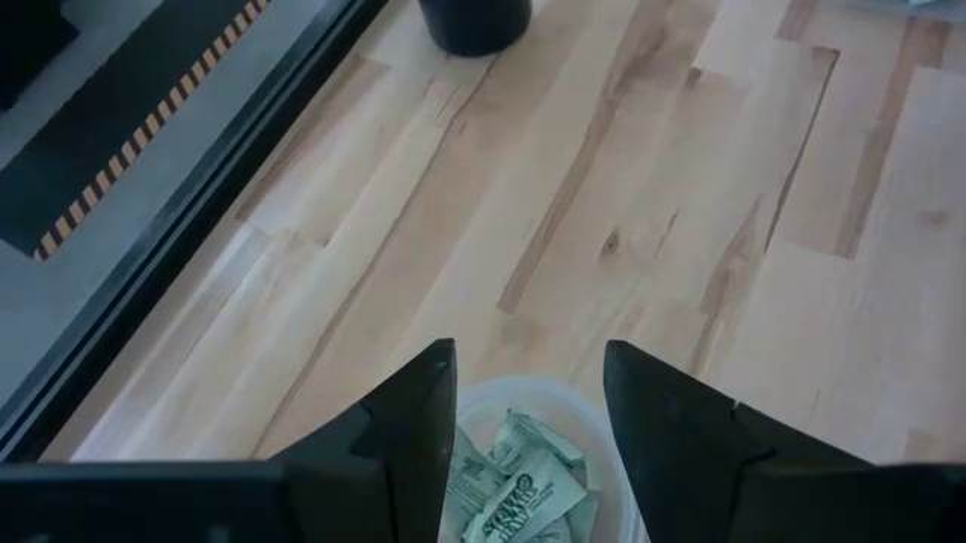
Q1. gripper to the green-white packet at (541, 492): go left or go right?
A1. Right, that's it.

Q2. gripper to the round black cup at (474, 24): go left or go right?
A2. Left, that's it.

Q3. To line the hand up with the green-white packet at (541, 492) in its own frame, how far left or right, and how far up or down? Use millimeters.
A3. It's 15 millimeters right and 116 millimeters down.

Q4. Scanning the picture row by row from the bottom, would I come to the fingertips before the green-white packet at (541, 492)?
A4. No.

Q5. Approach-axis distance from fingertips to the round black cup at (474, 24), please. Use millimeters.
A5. Still 311 millimeters.

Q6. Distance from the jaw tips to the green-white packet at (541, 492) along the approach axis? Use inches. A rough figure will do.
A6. 3 inches forward.

